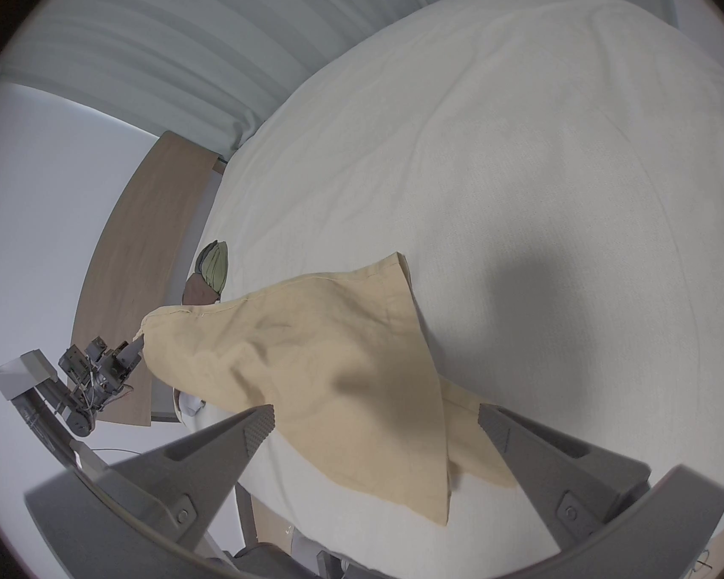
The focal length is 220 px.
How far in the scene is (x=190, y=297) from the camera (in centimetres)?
57.2

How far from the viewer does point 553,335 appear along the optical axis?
10.7 cm

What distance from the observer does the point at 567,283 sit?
4.24 inches

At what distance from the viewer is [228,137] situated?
1012 millimetres

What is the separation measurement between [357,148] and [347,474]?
0.383 meters

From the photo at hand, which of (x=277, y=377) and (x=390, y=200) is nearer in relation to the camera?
(x=277, y=377)

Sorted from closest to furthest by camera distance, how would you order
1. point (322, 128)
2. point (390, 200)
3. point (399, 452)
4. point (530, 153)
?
point (399, 452) → point (530, 153) → point (390, 200) → point (322, 128)

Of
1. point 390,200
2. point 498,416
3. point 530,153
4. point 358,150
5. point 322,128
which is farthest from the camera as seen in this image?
point 322,128

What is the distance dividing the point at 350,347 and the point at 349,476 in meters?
0.102

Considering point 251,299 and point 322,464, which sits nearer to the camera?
point 322,464

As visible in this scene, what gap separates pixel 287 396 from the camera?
15.0 centimetres

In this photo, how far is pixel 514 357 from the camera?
12.0 cm

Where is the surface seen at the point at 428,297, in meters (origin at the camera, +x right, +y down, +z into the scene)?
(0.053, 0.006, 0.171)

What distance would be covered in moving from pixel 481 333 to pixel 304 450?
17.7 cm

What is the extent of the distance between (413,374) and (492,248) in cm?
10.8

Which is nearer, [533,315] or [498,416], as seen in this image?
[498,416]

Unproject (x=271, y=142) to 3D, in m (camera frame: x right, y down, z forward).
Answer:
(-0.322, -0.517, 0.664)

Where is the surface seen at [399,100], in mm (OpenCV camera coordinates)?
(54, -296, 278)

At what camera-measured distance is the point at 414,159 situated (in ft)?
0.709

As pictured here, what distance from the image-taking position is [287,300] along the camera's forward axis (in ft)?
0.669

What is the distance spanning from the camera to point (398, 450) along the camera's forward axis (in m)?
0.108

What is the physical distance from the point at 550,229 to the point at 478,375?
0.115 metres

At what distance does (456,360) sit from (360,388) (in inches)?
2.82
